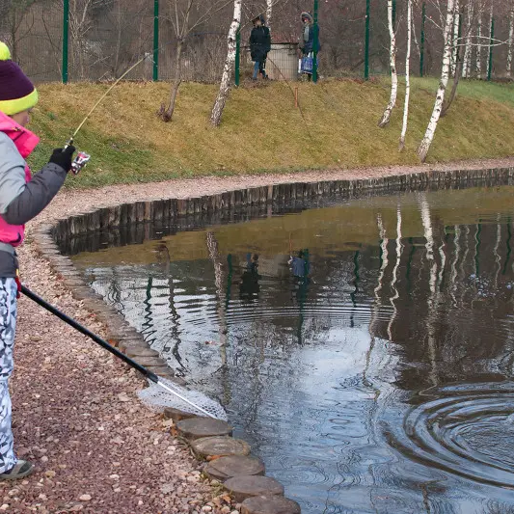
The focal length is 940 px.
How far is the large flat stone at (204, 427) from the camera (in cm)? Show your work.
Edge pixels: (177, 429), (229, 423)
Real span: about 27.6 cm
Apparent span = sqrt((229 - 177)^2 + (429 - 423)^2) = 52 px
Distance from the camera = focal length * real span / apparent span = 940 * 27.6 / 52 = 498.9 cm
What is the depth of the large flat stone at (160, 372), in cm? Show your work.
Edge pixels: (146, 367), (175, 376)
Real span: about 19.3 cm
Apparent span = sqrt((175 - 146)^2 + (376 - 367)^2) = 30 px
Distance from the camera = focal length * real span / apparent span = 940 * 19.3 / 30 = 604.7 cm
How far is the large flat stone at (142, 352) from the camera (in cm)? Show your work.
Edge pixels: (121, 350), (157, 352)
Real span: about 24.1 cm
Apparent span = sqrt((157 - 121)^2 + (352 - 350)^2) = 36 px
Distance from the camera = focal length * real span / apparent span = 940 * 24.1 / 36 = 629.3 cm
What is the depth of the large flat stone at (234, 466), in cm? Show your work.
Edge pixels: (204, 471), (262, 462)
Real span: about 27.7 cm
Apparent span = sqrt((262 - 204)^2 + (471 - 462)^2) = 59 px
Distance from the camera = focal length * real span / apparent span = 940 * 27.7 / 59 = 441.3 cm
